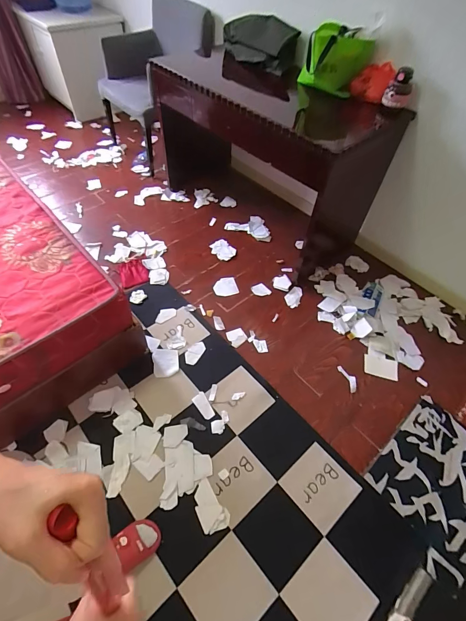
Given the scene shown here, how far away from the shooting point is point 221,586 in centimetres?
95.4

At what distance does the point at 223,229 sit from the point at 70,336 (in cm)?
116.9

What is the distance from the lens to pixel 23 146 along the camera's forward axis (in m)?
2.201

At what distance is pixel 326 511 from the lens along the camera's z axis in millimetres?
1087

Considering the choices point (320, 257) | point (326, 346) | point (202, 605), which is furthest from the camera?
point (320, 257)

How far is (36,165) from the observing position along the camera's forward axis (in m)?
2.140

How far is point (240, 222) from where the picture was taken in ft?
6.473

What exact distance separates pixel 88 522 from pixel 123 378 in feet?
3.810

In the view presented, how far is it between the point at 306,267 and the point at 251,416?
2.757 ft

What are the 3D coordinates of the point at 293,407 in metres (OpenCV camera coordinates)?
(0.246, 0.393, 1.303)

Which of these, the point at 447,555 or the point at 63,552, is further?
the point at 447,555

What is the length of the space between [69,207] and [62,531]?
205.0 centimetres

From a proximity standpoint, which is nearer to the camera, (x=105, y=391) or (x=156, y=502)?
(x=156, y=502)

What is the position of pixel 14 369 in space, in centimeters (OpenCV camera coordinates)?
(-65.2, 17.8, 95.9)

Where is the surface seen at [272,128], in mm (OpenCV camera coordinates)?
(161, -747, 1327)

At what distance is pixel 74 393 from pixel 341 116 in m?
1.686

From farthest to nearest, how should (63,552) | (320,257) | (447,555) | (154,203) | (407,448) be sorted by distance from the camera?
(154,203)
(320,257)
(407,448)
(447,555)
(63,552)

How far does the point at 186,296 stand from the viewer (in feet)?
5.303

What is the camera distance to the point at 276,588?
0.957 m

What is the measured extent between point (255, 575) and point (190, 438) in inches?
18.18

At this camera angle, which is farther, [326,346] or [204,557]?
[326,346]

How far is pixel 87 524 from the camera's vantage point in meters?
0.248

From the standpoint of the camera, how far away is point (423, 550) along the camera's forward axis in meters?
1.025
